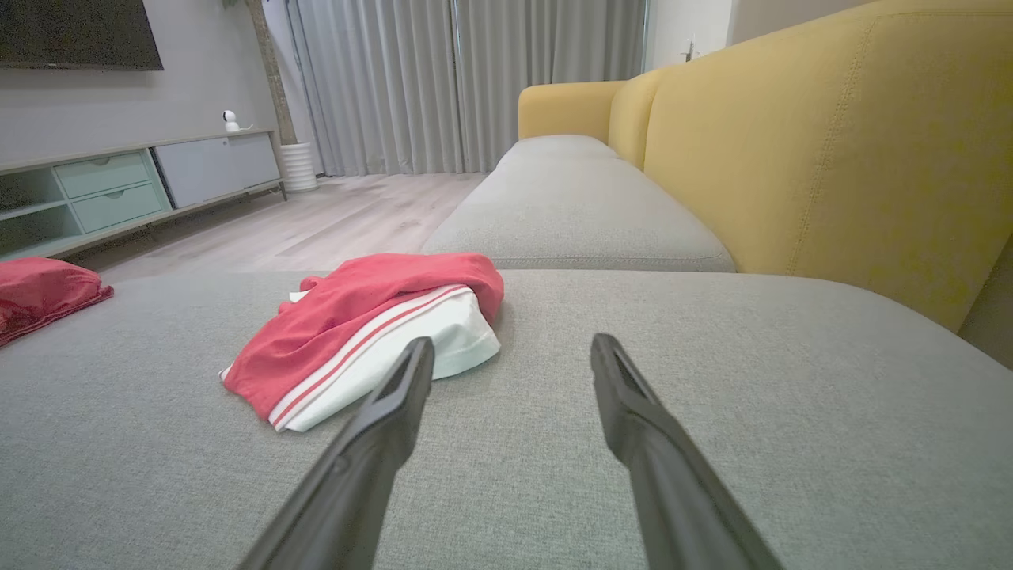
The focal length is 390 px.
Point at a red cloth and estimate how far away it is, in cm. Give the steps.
Position in the image: (374, 282)
Opposite edges: (227, 374), (491, 261)
Span in the image = √((491 − 227)² + (374 − 261)²) = 287 px
True span ≈ 21.7 cm
Distance from the camera = focal length × true span / span in the image = 390 × 21.7 / 287 = 29.5 cm
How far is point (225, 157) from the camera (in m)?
2.30
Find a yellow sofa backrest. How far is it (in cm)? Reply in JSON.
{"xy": [832, 129], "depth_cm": 47.1}
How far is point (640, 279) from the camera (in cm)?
44.2
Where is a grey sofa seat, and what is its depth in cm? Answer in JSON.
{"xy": [839, 404], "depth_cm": 24.6}
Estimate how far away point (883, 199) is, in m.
0.47
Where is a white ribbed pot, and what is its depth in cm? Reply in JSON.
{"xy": [297, 161], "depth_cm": 306.1}
